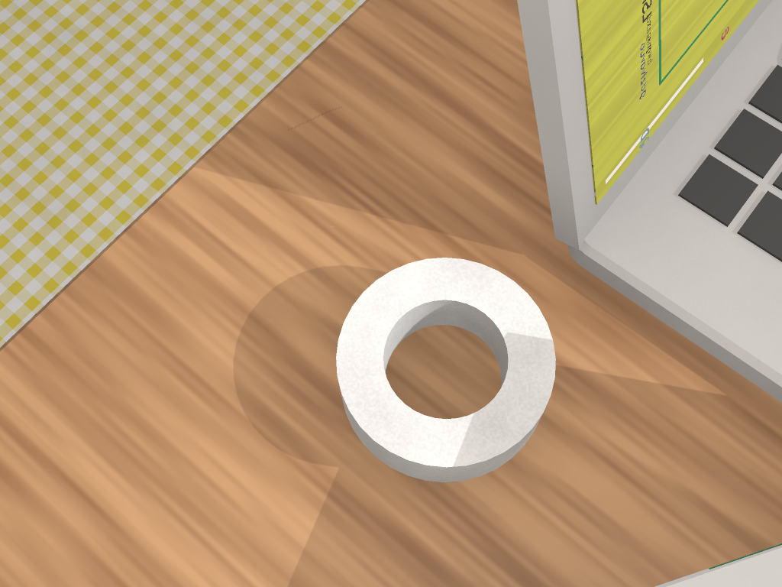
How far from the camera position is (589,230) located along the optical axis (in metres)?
0.28

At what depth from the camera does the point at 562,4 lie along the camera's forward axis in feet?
0.68

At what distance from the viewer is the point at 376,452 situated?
0.854ft

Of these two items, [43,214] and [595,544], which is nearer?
[595,544]

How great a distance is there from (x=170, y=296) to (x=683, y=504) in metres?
0.15

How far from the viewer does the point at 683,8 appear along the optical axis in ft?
0.83

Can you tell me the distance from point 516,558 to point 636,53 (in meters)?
0.13

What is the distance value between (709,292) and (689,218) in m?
0.02

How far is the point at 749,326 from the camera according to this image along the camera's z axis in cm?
26.6

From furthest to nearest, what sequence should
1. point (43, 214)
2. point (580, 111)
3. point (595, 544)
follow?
point (43, 214) → point (595, 544) → point (580, 111)

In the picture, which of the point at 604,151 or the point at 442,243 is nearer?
the point at 604,151

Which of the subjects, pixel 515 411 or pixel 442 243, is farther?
pixel 442 243

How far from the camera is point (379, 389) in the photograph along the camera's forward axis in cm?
25.4

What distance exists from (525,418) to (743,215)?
3.45 inches

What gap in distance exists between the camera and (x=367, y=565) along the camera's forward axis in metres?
0.26

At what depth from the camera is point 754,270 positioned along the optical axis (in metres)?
0.27

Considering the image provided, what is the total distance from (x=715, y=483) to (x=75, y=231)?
828mm

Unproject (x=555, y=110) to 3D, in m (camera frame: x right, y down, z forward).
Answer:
(0.038, -0.042, 0.230)

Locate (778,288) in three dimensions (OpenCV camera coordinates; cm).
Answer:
(10.4, -0.1, 27.0)

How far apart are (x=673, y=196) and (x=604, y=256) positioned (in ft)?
0.09

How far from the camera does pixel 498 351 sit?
0.27m

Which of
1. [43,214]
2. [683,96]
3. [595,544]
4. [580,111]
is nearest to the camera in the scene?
[580,111]

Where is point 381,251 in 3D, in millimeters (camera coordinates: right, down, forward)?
(-3, -12, 289)
